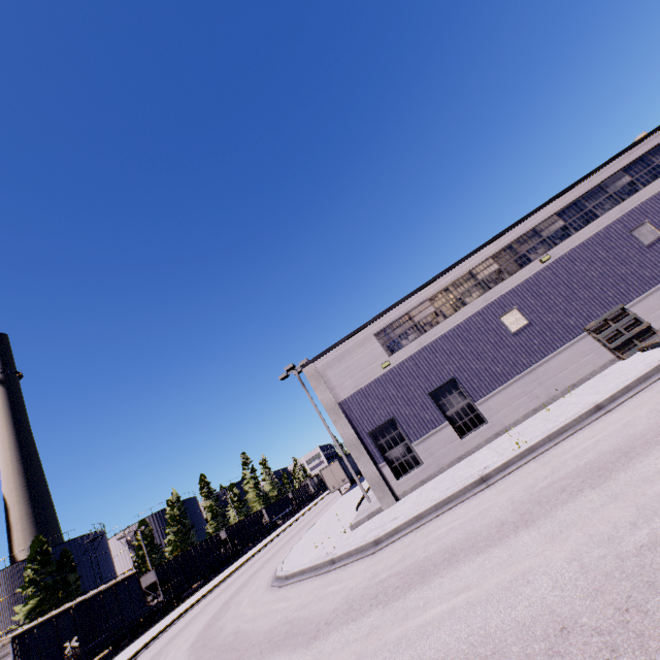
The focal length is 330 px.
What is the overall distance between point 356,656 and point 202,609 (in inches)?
914

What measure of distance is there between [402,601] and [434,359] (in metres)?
11.1

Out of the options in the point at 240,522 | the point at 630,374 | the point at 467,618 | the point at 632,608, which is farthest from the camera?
the point at 240,522

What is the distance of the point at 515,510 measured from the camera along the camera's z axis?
7461mm

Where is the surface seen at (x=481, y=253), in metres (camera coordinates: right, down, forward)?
(7.88, -4.01, 17.22)

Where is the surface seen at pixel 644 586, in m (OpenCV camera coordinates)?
(3.50, 2.85, 3.68)

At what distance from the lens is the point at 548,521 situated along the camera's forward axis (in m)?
6.19

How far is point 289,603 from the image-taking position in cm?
1145

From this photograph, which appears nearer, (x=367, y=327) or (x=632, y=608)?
(x=632, y=608)

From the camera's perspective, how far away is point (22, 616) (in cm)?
3531

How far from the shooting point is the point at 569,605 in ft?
13.3

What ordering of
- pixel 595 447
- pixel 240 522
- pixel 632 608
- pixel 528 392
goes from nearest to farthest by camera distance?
1. pixel 632 608
2. pixel 595 447
3. pixel 528 392
4. pixel 240 522

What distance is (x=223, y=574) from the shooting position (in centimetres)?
3512

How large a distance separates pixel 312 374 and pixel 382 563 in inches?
366

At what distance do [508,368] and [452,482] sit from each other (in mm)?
6290

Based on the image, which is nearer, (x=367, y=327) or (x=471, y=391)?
(x=471, y=391)

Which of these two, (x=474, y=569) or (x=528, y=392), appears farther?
(x=528, y=392)

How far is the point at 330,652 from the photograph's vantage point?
21.4ft

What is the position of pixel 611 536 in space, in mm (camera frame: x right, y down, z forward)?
(4048, 2979, 4754)

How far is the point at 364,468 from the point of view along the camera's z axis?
15578 mm

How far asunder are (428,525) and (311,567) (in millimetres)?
6242

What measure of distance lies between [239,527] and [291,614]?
45737mm

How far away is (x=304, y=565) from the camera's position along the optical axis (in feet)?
46.6
